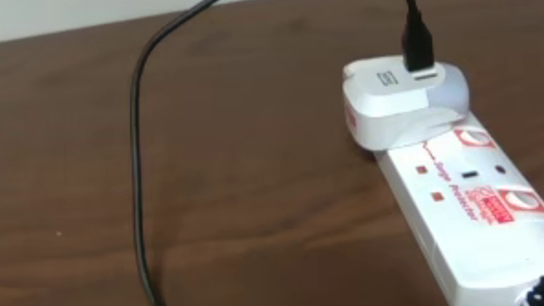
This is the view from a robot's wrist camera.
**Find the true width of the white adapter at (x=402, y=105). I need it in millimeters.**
approximately 70 millimeters

